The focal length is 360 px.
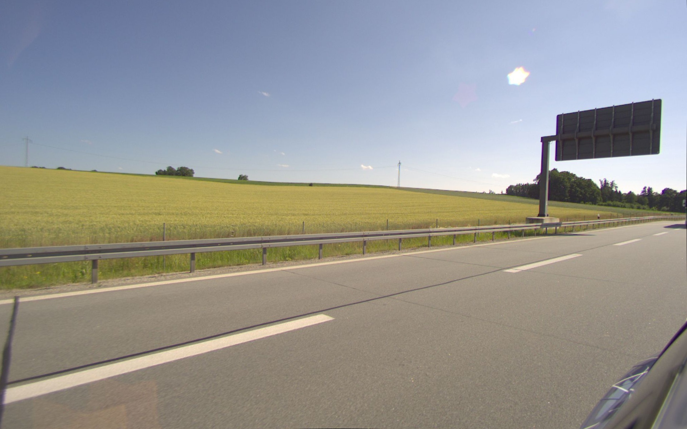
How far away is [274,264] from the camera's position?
32.7 ft

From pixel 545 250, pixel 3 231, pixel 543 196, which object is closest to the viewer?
pixel 545 250

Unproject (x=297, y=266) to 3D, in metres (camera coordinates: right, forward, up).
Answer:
(-1.08, 9.42, -1.44)

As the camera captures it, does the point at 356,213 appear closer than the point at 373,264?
No

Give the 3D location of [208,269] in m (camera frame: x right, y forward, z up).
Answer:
(-3.42, 9.33, -1.50)

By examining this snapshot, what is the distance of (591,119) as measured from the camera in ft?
97.6

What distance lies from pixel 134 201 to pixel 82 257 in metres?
43.2

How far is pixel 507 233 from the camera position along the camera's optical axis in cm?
2370

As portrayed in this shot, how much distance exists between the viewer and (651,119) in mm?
26847

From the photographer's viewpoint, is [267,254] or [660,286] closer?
[660,286]

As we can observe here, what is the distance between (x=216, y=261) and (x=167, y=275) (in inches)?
98.2

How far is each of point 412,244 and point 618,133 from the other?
915 inches

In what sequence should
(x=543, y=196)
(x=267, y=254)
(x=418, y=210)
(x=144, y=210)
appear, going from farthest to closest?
(x=418, y=210) → (x=144, y=210) → (x=543, y=196) → (x=267, y=254)

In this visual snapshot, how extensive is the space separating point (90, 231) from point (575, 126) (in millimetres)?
37220

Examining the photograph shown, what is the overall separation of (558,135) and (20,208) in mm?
45891

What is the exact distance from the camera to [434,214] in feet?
170

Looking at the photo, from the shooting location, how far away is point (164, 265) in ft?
34.0

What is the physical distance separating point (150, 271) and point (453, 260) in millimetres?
8502

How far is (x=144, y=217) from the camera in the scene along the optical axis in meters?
26.7

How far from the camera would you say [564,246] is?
51.1ft

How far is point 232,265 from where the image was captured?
34.1 feet

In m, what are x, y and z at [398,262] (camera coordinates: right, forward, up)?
(1.72, 10.25, -1.46)

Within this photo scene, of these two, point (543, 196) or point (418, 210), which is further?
point (418, 210)
